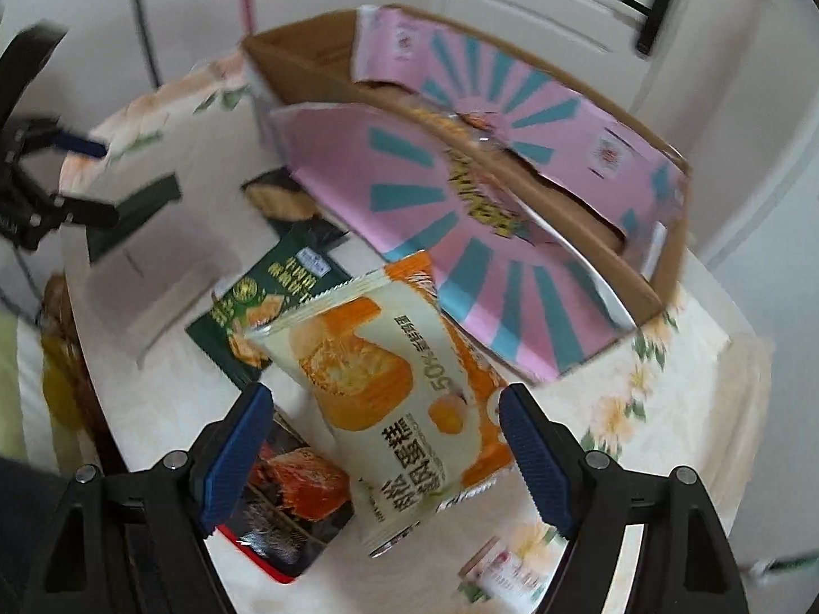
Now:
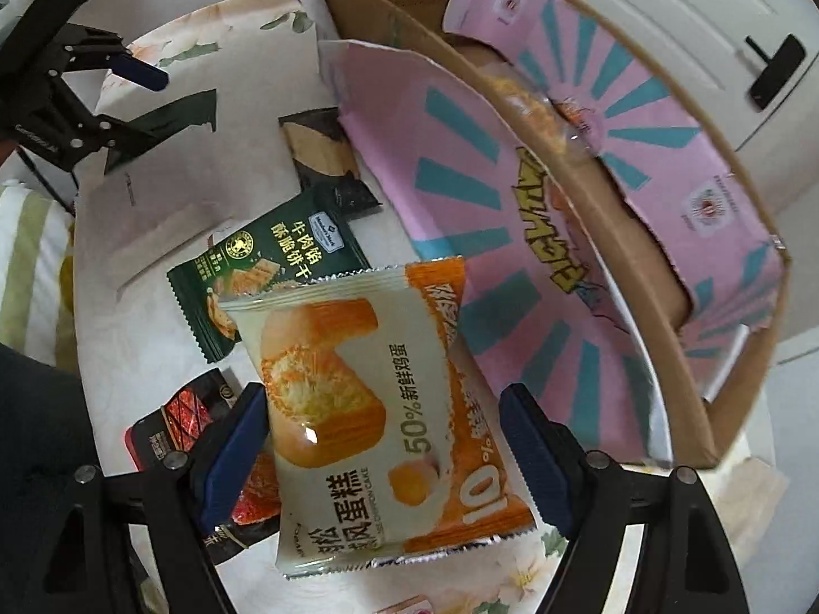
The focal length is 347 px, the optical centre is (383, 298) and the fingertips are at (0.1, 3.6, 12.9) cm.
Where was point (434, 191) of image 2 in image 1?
[388, 208]
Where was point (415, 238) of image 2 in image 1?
[382, 251]
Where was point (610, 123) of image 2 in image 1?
[510, 117]
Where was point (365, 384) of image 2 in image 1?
[387, 349]
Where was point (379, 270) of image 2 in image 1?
[365, 276]
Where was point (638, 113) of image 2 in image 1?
[530, 101]
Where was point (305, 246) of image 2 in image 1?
[300, 276]
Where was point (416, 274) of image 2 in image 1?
[394, 271]
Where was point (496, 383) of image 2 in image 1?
[482, 335]
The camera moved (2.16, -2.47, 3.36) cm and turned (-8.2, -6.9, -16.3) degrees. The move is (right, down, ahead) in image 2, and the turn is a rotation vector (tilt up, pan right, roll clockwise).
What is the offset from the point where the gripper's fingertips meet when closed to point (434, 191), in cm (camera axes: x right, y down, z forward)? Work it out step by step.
Same point in image 1: (388, 208)
Lens distortion: small
Without the rotation = (388, 208) rotated by (8.2, 6.9, 16.3) degrees = (465, 163)
Shift in x = 465 - 434 = 31 px
Pixels from centre = 465 - 383 = 82 px
Depth = (focal length * move right - pixels from centre * move ahead) / shift = (347 * 2.16 - 82 * 3.36) / 31 = (749.52 - 275.52) / 31 = 474 / 31 = 15.3 cm
Right of the camera: about 2.3 cm
Down from the camera: about -4.9 cm
Offset = (right, down, depth) - fingertips = (2.3, -4.9, 15.3) - (0.1, 3.6, 12.9) = (2.2, -8.5, 2.4) cm
Between the fingers? no
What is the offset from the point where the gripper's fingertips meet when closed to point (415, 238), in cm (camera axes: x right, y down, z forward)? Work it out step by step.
Same point in image 1: (382, 251)
Lens distortion: small
Without the rotation = (382, 251) rotated by (8.2, 6.9, 16.3) degrees = (445, 207)
Shift in y = 207 - 238 = -31 px
Pixels from centre = 207 - 298 = -91 px
Depth = (focal length * move down - pixels from centre * move ahead) / shift = (347 * (-2.47) - (-91) * 3.36) / (-31) = (-857.09 - (-305.76)) / (-31) = -551.33 / (-31) = 17.8 cm
Right of the camera = (x - centre x) * depth / focal length = (415 - 383) * 17.8 / 347 = 1.6 cm
Down from the camera = (y - centre y) * depth / focal length = (238 - 298) * 17.8 / 347 = -3.1 cm
Offset = (right, down, depth) - fingertips = (1.6, -3.1, 17.8) - (0.1, 3.6, 12.9) = (1.5, -6.7, 4.9) cm
Between the fingers? no
